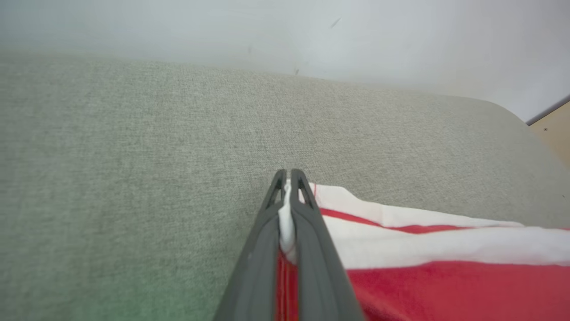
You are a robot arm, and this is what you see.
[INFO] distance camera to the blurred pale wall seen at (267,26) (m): 0.304
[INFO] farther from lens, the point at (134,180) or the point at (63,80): point at (63,80)
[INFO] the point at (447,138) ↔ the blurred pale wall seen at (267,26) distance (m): 0.267
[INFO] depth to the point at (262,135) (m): 0.143
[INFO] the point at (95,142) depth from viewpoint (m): 0.105
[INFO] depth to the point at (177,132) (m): 0.125
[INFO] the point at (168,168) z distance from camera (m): 0.109
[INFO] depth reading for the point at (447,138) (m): 0.225
